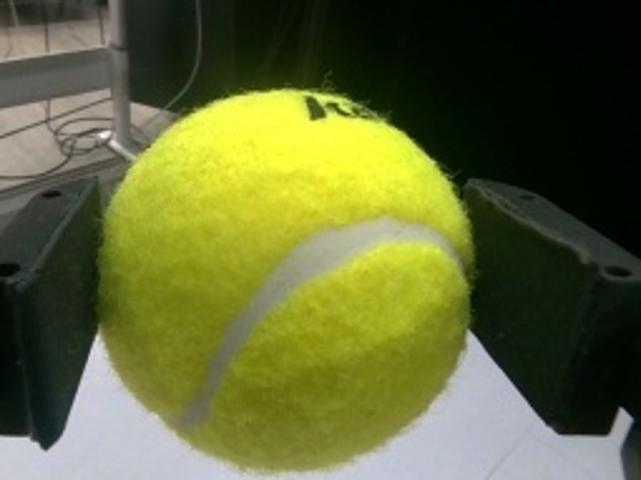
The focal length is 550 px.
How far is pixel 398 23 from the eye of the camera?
1487 mm

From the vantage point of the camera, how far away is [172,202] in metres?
0.069

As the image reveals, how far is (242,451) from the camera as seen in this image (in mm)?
74

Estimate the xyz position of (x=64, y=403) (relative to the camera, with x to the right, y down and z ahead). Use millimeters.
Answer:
(-39, 25, 78)

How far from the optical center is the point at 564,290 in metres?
0.083

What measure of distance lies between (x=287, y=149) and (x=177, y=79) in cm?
207.2

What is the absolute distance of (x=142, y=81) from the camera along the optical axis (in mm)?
2094

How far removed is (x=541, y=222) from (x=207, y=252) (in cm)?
5.4

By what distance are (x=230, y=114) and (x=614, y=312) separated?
59 millimetres

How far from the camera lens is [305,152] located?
70 millimetres

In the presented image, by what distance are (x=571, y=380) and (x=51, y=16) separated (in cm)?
397.5

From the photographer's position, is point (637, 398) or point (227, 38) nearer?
point (637, 398)

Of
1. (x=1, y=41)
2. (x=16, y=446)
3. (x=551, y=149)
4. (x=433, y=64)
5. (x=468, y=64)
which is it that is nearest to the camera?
(x=16, y=446)

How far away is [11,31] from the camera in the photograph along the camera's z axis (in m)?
3.074

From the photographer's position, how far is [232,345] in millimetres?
66

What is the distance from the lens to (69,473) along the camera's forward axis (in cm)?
31.3

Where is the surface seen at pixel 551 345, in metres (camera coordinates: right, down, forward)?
(0.034, 0.016, 0.085)

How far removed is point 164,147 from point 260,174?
0.017 m

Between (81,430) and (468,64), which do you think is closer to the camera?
(81,430)

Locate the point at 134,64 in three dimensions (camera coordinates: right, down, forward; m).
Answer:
(-0.726, -0.687, 2.075)

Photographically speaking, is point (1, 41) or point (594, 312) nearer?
point (594, 312)

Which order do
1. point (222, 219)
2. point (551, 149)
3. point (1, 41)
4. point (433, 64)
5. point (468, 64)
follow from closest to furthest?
1. point (222, 219)
2. point (551, 149)
3. point (468, 64)
4. point (433, 64)
5. point (1, 41)

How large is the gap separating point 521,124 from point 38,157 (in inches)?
65.24
